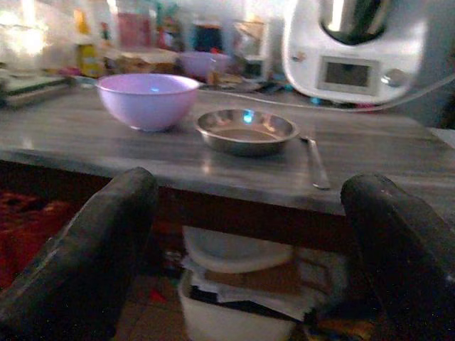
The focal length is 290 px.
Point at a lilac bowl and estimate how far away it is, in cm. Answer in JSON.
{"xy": [149, 102], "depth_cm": 34.7}
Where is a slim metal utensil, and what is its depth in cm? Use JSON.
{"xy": [318, 173], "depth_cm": 32.4}
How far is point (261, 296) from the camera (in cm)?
67.8
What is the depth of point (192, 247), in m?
0.75
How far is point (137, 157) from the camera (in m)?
0.32
